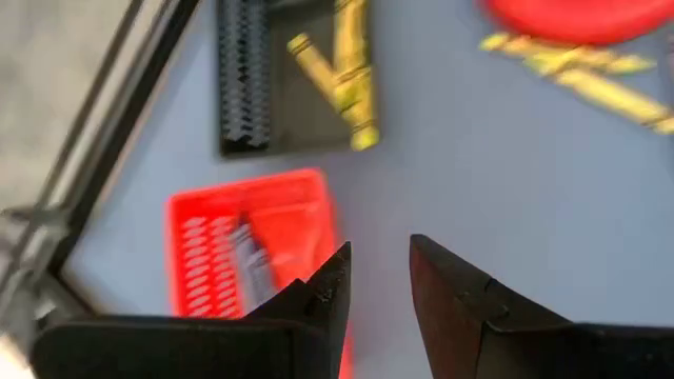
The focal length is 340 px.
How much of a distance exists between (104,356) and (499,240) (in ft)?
0.74

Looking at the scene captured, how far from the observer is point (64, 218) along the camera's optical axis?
0.30 meters

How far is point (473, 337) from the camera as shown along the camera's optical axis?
0.06m

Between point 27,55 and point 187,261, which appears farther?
point 27,55

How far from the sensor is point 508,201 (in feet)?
0.72

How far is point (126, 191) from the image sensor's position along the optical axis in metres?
0.32

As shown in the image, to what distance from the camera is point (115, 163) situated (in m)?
0.32

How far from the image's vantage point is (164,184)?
0.994ft

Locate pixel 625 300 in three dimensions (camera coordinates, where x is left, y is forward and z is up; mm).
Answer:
(-169, 199, -64)

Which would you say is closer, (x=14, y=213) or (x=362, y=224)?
(x=362, y=224)

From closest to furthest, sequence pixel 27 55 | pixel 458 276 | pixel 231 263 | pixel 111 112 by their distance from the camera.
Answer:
pixel 458 276 < pixel 231 263 < pixel 111 112 < pixel 27 55

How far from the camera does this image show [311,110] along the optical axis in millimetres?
262

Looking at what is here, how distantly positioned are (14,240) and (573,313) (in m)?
0.48

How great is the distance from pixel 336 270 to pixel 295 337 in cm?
4.1

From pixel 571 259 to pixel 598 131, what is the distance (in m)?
0.08

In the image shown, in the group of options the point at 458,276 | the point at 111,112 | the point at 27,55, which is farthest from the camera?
the point at 27,55

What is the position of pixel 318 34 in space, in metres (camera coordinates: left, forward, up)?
(0.017, 0.264, 0.123)

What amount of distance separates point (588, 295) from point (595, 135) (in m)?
0.10

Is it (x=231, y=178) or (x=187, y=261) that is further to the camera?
(x=231, y=178)

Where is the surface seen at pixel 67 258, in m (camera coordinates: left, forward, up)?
(0.266, 0.329, -0.064)

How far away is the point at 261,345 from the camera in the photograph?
1.39 inches

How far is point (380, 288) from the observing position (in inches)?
9.54

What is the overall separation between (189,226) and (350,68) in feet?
0.53
